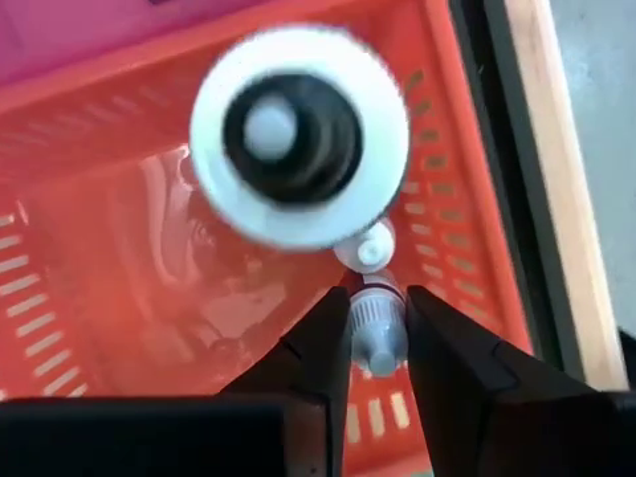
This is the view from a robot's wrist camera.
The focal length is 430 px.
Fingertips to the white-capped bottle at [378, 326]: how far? About 1.3 cm straight-line.
